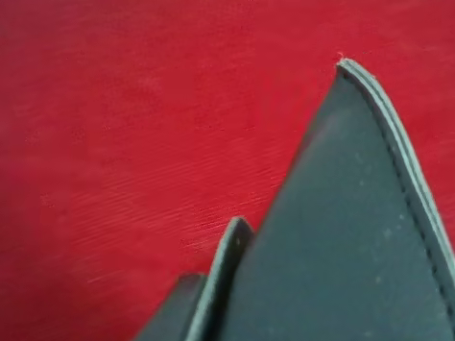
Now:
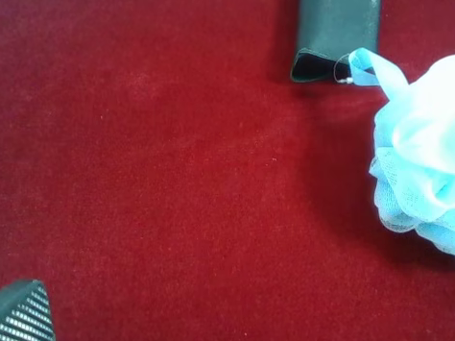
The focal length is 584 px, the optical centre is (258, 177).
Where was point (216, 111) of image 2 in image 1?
[138, 300]
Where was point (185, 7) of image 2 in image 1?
[54, 116]
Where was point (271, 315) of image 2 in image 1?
out of view
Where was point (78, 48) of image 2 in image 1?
out of view
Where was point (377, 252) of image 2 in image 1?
out of view
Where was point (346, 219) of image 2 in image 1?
out of view
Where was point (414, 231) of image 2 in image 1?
out of view
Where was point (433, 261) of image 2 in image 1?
out of view
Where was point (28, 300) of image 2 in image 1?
on the gripper
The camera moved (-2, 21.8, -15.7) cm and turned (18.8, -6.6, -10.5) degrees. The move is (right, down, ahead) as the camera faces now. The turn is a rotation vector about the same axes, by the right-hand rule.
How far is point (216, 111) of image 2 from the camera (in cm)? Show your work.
Same point in image 1: (138, 300)
Lens distortion: small
Corrected for the turn = (138, 300) rotated by (-18.8, 6.6, 10.5) degrees = (155, 496)
Parallax in y = 496 - 111 = 385 px
Pixels from centre = 496 - 177 = 319 px
Depth = (focal length × move down - pixels from centre × move ahead) / parallax = (584 × 21.8 - 319 × (-15.7)) / 385 = (12731.2 - (-5008.3)) / 385 = 17739.5 / 385 = 46.1 cm
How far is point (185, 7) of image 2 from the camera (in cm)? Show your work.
Same point in image 1: (54, 116)
Lens distortion: small
Corrected for the turn = (54, 116) rotated by (-18.8, 6.6, 10.5) degrees = (122, 278)
Parallax in y = 278 - 7 = 271 px
Pixels from centre = 278 - 177 = 101 px
Depth = (focal length × move down - pixels from centre × move ahead) / parallax = (584 × 21.8 - 101 × (-15.7)) / 271 = (12731.2 - (-1585.7)) / 271 = 14316.9 / 271 = 52.8 cm
